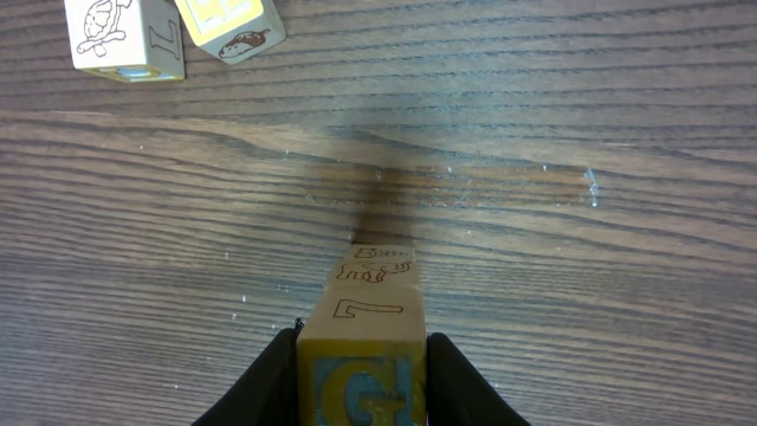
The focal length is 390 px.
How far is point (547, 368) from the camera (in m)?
0.182
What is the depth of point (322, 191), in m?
0.178
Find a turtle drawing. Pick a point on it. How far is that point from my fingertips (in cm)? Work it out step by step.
Where the fingertips would meet: pixel (374, 352), depth: about 9.5 cm
Turtle drawing: pixel (248, 40), depth: about 15.7 cm
Forward = object depth - fingertip depth = 15.7 - 9.5 = 6.2 cm
Right of the fingertips: about -5.2 cm
Down from the fingertips: about -10.5 cm
Distance = sqrt(forward^2 + right^2 + down^2) = sqrt(6.2^2 + (-5.2)^2 + (-10.5)^2) = 13.3 cm
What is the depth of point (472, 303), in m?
0.180
